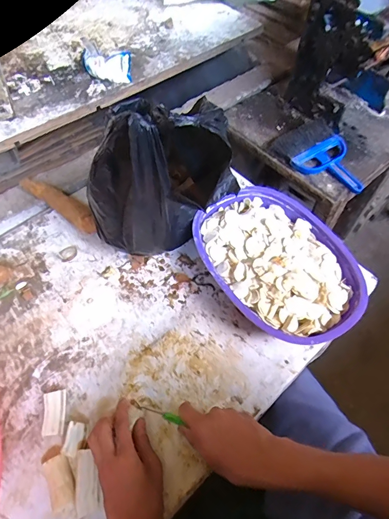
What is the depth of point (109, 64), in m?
0.87
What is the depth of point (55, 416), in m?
0.49
